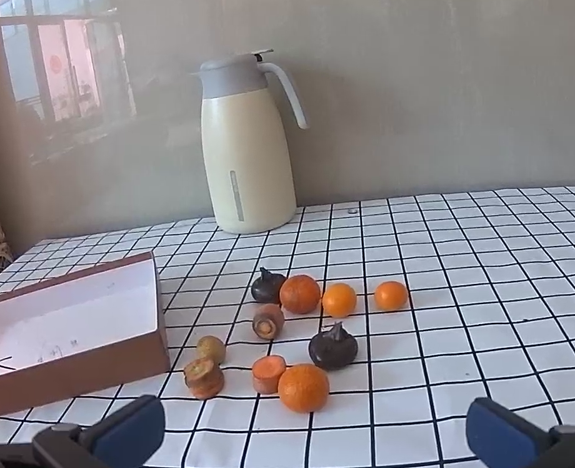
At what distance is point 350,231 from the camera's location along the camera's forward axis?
678 mm

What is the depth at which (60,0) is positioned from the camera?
736 mm

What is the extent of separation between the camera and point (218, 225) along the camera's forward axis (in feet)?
2.564

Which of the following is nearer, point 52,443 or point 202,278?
point 52,443

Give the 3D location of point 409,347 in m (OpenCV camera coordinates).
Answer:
(0.111, 0.102, 0.406)

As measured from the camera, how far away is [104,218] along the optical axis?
2.888 feet

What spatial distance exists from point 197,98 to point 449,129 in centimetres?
43.2

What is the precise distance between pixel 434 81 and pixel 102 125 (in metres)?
0.596

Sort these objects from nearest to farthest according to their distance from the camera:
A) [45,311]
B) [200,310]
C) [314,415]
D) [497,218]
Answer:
[314,415] < [200,310] < [45,311] < [497,218]

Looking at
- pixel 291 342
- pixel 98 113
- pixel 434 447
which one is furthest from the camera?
pixel 98 113

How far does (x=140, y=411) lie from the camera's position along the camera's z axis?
0.360 feet

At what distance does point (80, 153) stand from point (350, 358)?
0.695 meters

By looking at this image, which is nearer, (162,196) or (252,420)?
(252,420)

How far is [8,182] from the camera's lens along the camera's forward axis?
87.5cm

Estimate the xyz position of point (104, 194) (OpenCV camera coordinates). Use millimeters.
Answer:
(-358, -82, 862)

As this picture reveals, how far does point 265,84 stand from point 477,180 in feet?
1.296

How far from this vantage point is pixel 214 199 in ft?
2.409

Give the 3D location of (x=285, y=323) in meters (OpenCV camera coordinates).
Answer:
(-0.002, 0.092, 0.475)

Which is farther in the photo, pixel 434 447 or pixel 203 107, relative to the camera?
pixel 203 107

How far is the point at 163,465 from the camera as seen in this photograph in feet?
1.032

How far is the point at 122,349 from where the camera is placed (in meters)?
0.405

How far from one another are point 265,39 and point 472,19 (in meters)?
0.342

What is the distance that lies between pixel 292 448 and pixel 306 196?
54.6 centimetres
